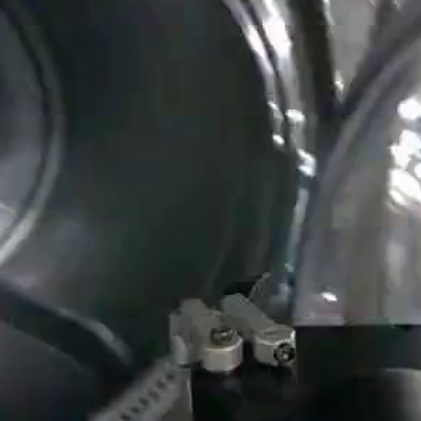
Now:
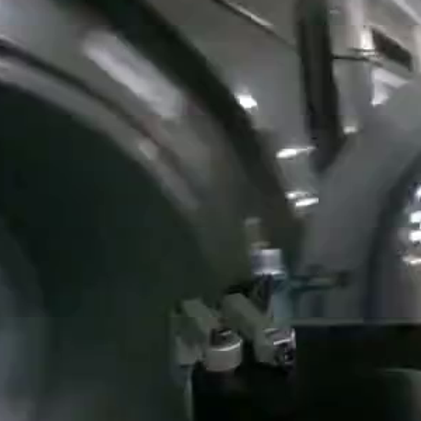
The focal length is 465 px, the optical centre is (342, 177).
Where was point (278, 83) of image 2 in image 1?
[353, 28]
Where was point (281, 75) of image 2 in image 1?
[357, 22]
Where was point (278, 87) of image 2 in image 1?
[352, 31]
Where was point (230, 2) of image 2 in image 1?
out of view
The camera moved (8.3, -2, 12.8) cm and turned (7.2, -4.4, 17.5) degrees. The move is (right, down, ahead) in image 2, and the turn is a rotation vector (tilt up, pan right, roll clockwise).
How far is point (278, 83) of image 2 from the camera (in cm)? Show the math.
In image 1: (353, 28)
Lens distortion: small
Corrected for the turn = (353, 28) rotated by (-7.2, 4.4, -17.5) degrees = (352, 87)
Shift in x = 352 - 278 = 74 px
Pixels from centre = 352 - 342 = 10 px
Depth = (focal length * move right - pixels from centre * move ahead) / shift = (465 * 8.3 - 10 * 12.8) / 74 = (3859.5 - 128) / 74 = 3731.5 / 74 = 50.4 cm
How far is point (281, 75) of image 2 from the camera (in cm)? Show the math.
In image 1: (357, 22)
Lens distortion: small
Corrected for the turn = (357, 22) rotated by (-7.2, 4.4, -17.5) degrees = (354, 81)
Shift in x = 354 - 281 = 73 px
Pixels from centre = 354 - 342 = 12 px
Depth = (focal length * move right - pixels from centre * move ahead) / shift = (465 * 8.3 - 12 * 12.8) / 73 = (3859.5 - 153.6) / 73 = 3705.9 / 73 = 50.8 cm
